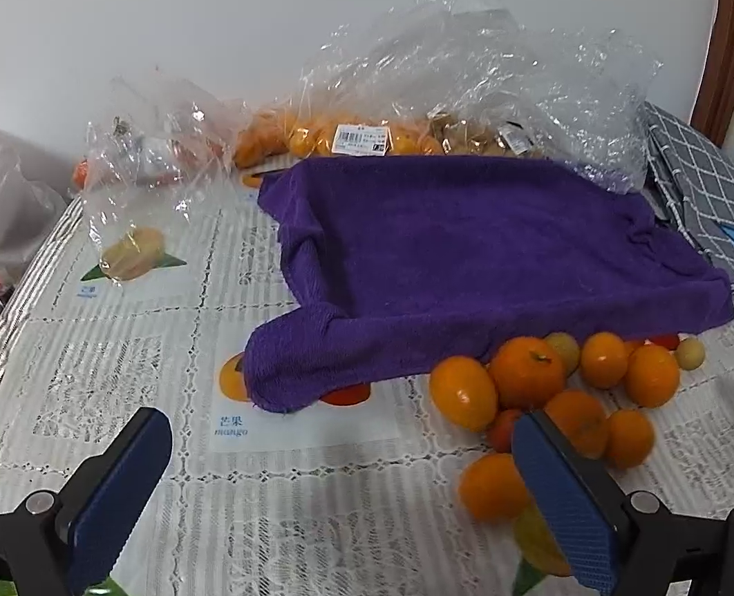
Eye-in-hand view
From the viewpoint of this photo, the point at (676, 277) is 30.8cm away.
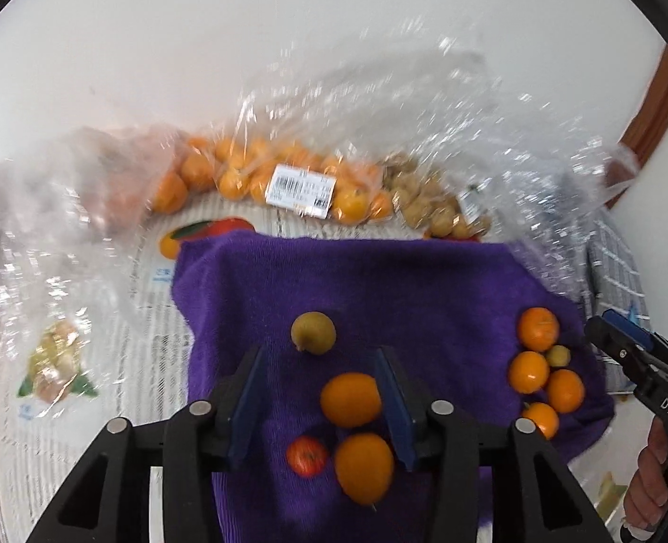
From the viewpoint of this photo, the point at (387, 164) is 28.3cm away.
